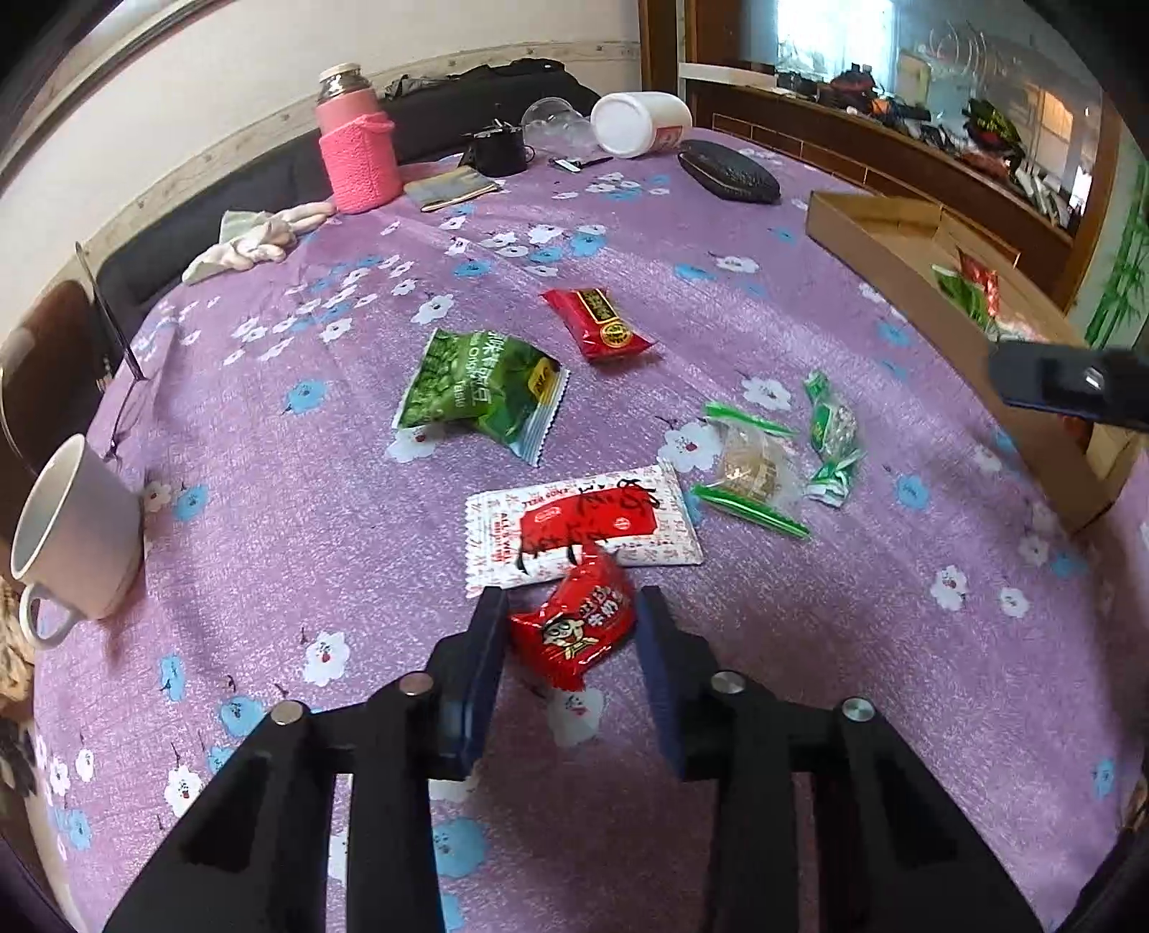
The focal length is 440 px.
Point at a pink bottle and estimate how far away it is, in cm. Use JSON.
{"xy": [357, 147], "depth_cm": 32.3}
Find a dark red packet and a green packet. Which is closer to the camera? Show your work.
Dark red packet: pixel (588, 312), depth: about 19.2 cm
Green packet: pixel (492, 380), depth: about 15.7 cm
Compare the depths: 15.7 < 19.2
Closer: green packet
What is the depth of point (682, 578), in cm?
13.6
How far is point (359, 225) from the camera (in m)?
0.356
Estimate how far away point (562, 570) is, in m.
0.130
